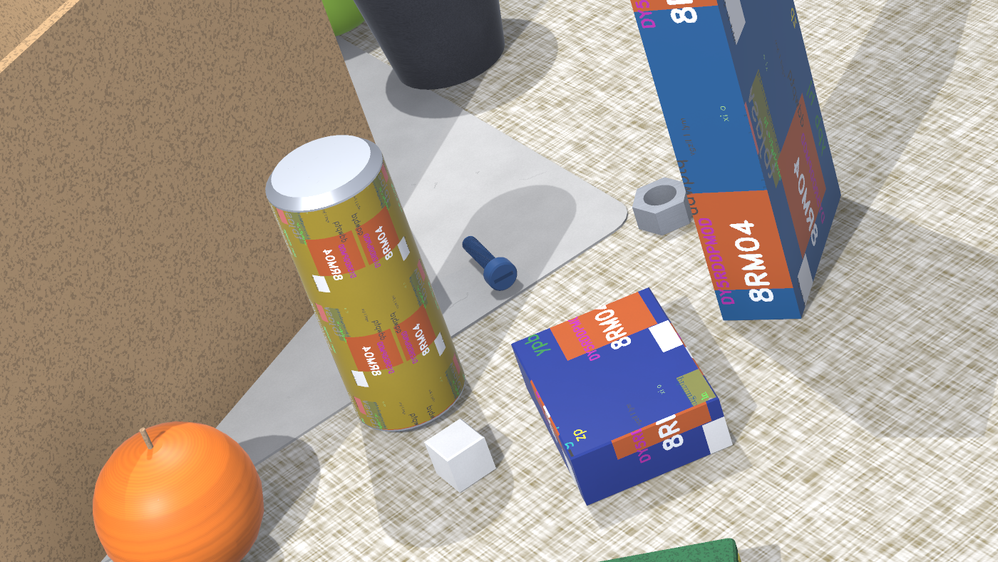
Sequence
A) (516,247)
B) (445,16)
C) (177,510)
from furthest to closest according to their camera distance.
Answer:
(445,16) → (516,247) → (177,510)

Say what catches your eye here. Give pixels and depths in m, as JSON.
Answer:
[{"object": "can", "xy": [366, 282], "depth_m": 1.047}, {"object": "cube", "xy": [460, 455], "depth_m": 1.049}]

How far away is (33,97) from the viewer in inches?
40.20

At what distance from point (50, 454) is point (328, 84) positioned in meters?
0.24

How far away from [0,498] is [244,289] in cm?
17.4

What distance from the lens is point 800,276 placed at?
108.7 centimetres

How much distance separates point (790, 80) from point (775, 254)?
80mm

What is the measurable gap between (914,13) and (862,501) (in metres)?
0.37

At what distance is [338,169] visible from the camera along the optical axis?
1036mm

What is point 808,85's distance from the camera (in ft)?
3.63

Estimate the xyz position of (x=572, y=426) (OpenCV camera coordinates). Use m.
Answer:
(0.031, 0.062, 1.027)

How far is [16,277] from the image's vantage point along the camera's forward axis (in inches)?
40.33

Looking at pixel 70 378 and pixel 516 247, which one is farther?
pixel 516 247

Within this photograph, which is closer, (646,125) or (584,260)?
(584,260)

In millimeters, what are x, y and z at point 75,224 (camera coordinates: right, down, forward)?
(-184, -25, 1050)

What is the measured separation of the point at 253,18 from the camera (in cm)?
113.3

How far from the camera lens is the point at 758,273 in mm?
1076

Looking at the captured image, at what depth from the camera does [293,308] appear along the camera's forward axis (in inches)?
46.53
